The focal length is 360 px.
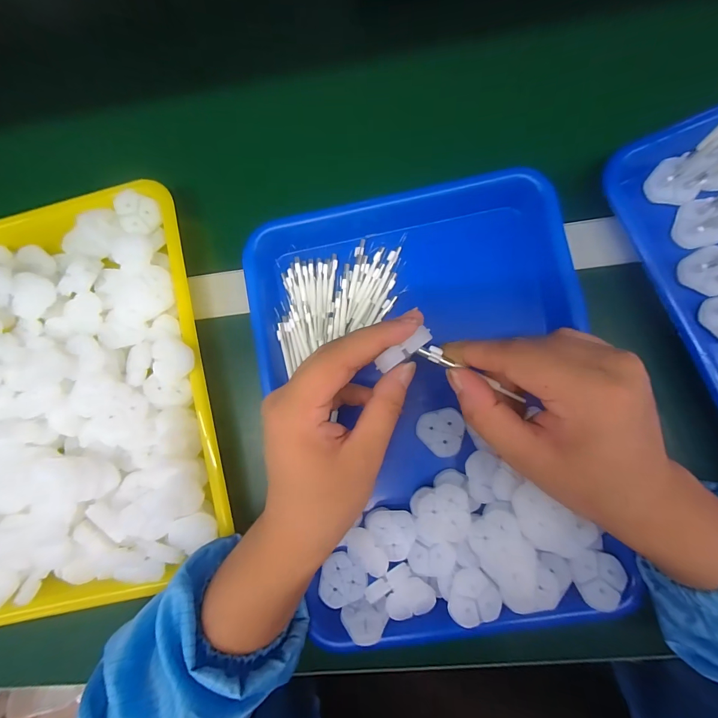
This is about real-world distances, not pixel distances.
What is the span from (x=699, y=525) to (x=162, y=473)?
0.34 metres

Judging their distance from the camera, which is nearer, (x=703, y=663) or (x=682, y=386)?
(x=703, y=663)

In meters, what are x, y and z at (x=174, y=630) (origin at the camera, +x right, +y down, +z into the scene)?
(-0.111, 0.163, 0.217)

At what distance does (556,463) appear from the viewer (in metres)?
0.18

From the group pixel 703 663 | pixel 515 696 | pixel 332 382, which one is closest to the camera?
pixel 332 382

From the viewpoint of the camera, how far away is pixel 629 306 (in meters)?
0.30

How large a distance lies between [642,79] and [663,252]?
433 mm

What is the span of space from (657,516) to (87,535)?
15.14 inches

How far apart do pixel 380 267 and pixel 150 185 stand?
0.21 meters

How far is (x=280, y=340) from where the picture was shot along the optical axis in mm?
297

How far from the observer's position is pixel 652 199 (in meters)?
0.28

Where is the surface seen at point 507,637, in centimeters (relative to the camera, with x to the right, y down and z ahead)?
(11.7, 21.8, 28.1)

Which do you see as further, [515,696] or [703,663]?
[515,696]

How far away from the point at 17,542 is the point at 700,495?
48.2 cm

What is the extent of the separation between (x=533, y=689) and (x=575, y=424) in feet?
0.82

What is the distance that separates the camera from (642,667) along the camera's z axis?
0.28 meters

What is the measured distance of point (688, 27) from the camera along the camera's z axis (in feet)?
1.53

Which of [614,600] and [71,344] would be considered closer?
[614,600]

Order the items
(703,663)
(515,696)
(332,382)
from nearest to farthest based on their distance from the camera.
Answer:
1. (332,382)
2. (703,663)
3. (515,696)

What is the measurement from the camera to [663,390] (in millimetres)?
295

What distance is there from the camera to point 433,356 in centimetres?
21.1

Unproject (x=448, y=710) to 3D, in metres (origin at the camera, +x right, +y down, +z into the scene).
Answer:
(0.070, 0.274, 0.280)

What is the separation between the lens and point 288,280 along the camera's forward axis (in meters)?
0.30
